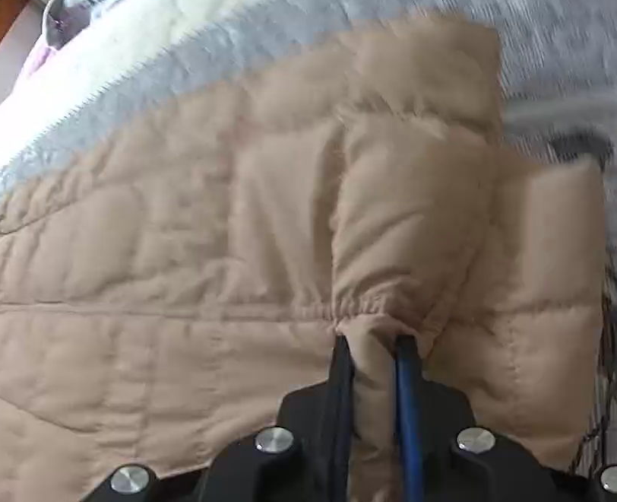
point column 609, row 389 camera depth: 118 mm
point column 440, row 308 depth: 121 mm
depth to point column 139, row 390: 184 mm
point column 521, row 141 depth: 163 mm
depth excess of point column 125, row 167 over point column 390, row 424: 152 mm
point column 440, row 308 → point column 521, row 141 length: 86 mm
